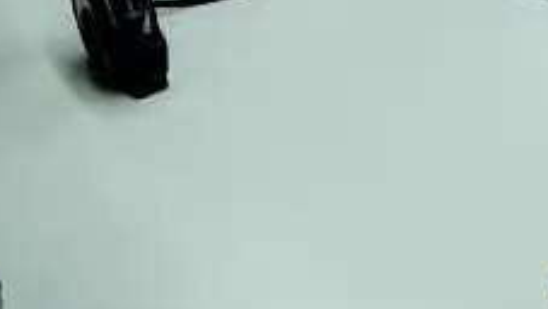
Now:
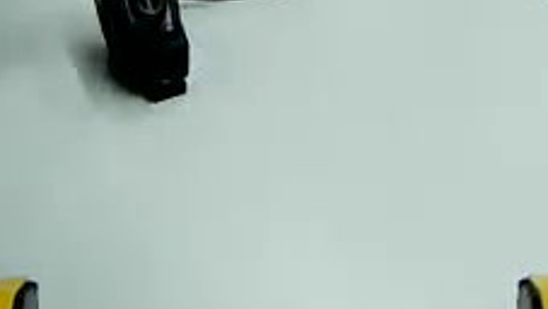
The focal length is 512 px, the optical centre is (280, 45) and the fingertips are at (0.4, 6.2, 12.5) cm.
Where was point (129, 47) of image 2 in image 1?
[113, 51]
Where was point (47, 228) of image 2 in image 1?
[38, 233]
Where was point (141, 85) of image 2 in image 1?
[128, 85]
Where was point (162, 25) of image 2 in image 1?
[142, 28]
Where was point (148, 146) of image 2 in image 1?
[132, 149]
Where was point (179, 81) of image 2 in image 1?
[163, 79]
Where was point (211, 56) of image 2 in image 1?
[183, 60]
